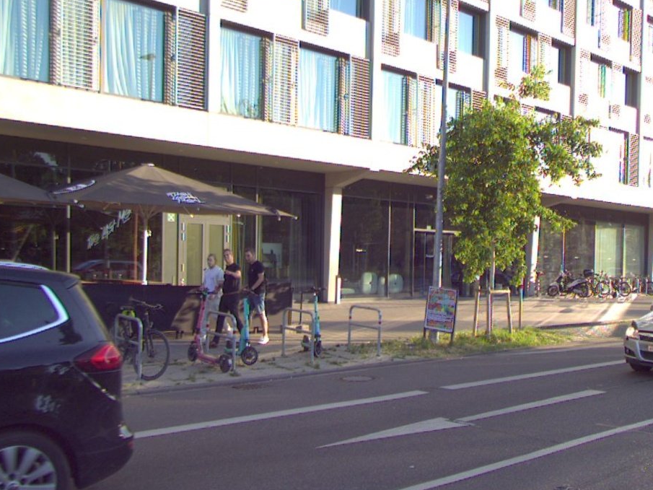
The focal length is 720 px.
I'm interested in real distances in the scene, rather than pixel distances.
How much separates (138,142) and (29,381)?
1549 cm

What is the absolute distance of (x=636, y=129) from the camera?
3294 cm

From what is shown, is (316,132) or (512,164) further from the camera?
(316,132)

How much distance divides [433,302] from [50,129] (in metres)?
9.82

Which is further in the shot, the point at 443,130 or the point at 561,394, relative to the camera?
the point at 443,130

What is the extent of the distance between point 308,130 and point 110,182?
7.57m

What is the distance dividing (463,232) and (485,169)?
1320 millimetres

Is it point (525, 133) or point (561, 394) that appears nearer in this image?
point (561, 394)

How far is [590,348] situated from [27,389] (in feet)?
41.4

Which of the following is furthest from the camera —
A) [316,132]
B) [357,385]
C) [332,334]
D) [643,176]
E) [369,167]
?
[643,176]

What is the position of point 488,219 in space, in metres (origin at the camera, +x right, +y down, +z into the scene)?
(3.47, -0.53, 15.10)

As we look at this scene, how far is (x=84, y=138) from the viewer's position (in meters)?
18.5

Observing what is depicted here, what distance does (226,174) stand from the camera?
71.3 ft

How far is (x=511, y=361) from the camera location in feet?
41.2

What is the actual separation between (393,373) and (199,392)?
10.5 feet

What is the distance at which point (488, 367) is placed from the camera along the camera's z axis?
461 inches

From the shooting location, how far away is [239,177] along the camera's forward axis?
22.1m

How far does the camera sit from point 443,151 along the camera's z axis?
14815 mm

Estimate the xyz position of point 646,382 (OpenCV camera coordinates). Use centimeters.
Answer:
(454, 187, 983)

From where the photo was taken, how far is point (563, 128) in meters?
15.5

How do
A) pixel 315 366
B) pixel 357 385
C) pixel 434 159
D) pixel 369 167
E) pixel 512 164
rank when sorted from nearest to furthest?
pixel 357 385, pixel 315 366, pixel 512 164, pixel 434 159, pixel 369 167

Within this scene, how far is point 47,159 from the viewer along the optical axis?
1854 centimetres

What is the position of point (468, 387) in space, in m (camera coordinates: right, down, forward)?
(1.95, 1.88, 9.61)
